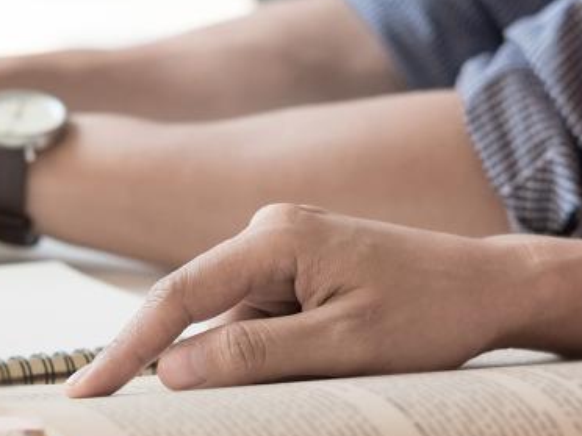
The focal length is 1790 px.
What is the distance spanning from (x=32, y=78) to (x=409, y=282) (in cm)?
54

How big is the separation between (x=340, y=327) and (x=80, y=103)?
559 mm

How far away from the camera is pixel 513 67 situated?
1.00m

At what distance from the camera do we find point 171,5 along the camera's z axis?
1.74 meters

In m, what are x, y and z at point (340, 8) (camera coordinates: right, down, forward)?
(0.04, -0.16, 1.38)

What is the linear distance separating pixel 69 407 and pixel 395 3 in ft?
2.73

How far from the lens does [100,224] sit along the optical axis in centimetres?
98

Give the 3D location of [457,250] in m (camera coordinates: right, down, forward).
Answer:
(0.07, 0.01, 0.75)

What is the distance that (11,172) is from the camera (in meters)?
0.98

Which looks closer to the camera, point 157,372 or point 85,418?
point 85,418

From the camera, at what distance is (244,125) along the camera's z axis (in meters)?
1.02

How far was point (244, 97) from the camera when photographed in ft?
4.31

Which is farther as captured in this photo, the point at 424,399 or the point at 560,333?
the point at 560,333

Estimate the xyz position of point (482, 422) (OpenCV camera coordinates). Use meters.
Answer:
(0.06, 0.07, 0.60)

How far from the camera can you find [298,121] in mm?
1023

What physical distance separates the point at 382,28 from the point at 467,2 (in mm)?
66

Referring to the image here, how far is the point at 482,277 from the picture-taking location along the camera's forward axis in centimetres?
74

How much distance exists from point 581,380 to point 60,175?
0.40 m

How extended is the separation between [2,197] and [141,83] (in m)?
0.30

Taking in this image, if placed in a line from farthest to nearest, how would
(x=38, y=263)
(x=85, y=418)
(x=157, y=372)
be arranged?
1. (x=38, y=263)
2. (x=157, y=372)
3. (x=85, y=418)

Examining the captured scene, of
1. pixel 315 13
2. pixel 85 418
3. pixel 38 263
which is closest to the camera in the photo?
pixel 85 418

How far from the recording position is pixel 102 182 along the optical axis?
978mm

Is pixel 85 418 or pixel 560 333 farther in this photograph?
pixel 560 333
